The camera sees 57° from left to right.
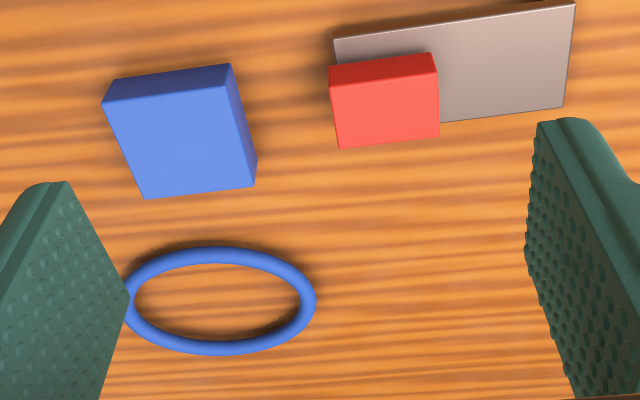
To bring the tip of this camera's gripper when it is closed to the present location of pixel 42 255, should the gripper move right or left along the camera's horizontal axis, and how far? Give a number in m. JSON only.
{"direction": "left", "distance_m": 0.049}

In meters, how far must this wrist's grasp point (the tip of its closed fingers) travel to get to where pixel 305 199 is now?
0.383

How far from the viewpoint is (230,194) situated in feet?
1.674

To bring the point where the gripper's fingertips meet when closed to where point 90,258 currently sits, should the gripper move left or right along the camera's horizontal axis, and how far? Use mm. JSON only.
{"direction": "left", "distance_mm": 47}

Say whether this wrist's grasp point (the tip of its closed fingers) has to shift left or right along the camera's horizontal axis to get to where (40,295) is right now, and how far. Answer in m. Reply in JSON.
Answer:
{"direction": "left", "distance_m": 0.049}

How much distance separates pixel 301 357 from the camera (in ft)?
2.177

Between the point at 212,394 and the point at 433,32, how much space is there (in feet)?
1.676

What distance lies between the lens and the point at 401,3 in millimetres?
401

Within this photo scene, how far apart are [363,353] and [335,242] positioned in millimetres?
175

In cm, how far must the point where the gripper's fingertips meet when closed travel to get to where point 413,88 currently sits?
26.7

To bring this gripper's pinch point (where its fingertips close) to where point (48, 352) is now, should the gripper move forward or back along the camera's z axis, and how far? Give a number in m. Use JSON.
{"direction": "back", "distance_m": 0.023}

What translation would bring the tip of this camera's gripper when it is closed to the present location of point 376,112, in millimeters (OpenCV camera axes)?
(40, -62, 260)

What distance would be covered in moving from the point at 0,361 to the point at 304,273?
1.581 feet

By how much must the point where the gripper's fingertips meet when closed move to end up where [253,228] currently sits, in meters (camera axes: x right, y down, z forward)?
(-0.057, 0.021, 0.405)

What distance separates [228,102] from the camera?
0.411 meters

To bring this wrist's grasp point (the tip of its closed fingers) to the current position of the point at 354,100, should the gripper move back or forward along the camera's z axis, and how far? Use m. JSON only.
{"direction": "forward", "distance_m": 0.254}

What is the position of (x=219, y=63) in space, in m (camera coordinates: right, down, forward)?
(-0.073, -0.099, 0.430)

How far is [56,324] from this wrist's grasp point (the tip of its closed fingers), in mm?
55

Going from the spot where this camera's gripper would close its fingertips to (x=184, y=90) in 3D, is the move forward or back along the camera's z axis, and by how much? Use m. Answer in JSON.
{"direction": "forward", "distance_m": 0.276}

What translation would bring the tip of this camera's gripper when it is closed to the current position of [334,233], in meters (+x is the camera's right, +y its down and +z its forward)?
(0.016, 0.026, 0.409)
